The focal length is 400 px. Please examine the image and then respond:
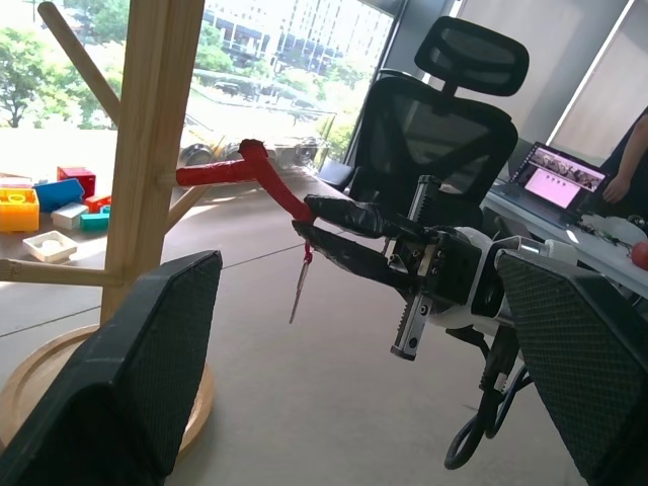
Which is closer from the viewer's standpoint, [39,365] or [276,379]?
[39,365]

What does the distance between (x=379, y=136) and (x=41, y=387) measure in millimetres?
1212

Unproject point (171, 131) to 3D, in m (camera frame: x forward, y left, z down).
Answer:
(0.186, 0.072, -0.054)

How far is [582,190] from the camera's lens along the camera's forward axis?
1575 mm

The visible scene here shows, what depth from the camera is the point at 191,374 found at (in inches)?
3.21

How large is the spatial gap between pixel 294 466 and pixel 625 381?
259mm

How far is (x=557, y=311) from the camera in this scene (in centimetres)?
7.6

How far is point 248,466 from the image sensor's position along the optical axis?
0.858 feet

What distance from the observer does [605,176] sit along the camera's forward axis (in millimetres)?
1533

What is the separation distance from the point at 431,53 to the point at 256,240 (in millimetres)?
943

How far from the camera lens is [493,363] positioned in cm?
25.3

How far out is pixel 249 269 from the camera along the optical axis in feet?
1.517

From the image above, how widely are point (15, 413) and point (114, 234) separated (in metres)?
0.128

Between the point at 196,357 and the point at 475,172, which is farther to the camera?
the point at 475,172

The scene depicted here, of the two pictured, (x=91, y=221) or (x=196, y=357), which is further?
(x=91, y=221)

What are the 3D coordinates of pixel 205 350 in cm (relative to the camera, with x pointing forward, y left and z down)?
(9.2, 2.8, 2.4)

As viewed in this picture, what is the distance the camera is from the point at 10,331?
0.285 metres
